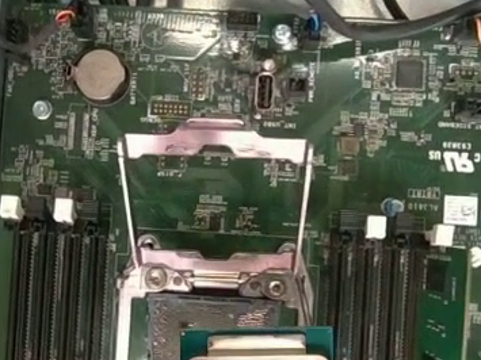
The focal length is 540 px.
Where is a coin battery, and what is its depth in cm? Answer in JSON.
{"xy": [100, 75], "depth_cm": 21.1}
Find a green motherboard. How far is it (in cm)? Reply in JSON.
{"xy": [432, 144], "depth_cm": 21.2}
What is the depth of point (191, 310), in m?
0.21
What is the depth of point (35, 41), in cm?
19.9
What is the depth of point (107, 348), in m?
0.21
